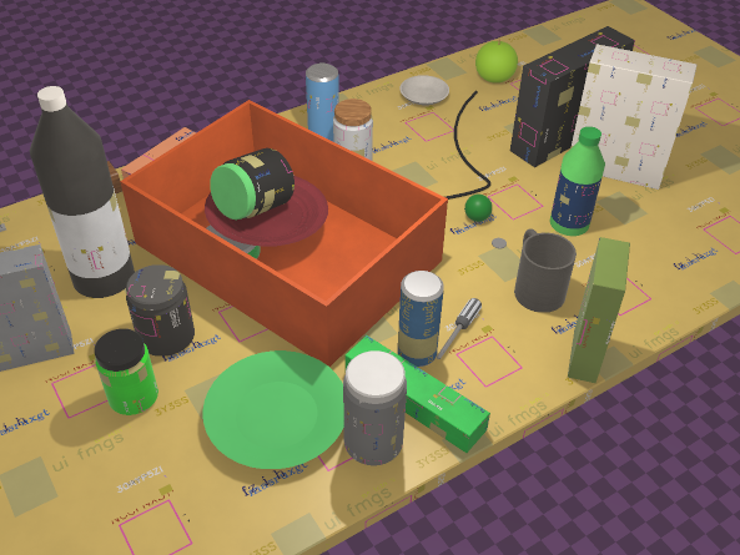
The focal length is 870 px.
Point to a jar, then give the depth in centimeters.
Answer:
(160, 309), 109.9 centimeters

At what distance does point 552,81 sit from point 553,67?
0.121 ft

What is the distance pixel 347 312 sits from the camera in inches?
44.13

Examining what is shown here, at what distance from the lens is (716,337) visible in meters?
2.163

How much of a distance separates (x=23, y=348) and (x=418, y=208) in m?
0.565

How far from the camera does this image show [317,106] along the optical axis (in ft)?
4.685

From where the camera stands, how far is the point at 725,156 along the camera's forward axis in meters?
1.483

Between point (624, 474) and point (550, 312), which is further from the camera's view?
point (624, 474)

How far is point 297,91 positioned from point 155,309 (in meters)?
1.916

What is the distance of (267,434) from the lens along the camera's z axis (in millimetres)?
1073

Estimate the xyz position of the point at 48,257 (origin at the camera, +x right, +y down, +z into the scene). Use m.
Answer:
(-0.475, -0.029, 1.291)

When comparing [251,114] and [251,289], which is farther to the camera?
[251,114]

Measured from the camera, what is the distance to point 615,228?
1.351 meters

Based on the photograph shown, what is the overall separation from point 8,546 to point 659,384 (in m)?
1.535

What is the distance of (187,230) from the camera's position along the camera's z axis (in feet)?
3.882

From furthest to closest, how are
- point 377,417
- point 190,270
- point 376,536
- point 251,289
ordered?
point 376,536
point 190,270
point 251,289
point 377,417

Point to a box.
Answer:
(434, 402)

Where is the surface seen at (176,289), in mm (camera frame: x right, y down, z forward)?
(-244, 16, 1103)

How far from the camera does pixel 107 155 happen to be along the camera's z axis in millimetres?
2643

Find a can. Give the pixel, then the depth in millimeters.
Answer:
(322, 97), 1415 millimeters
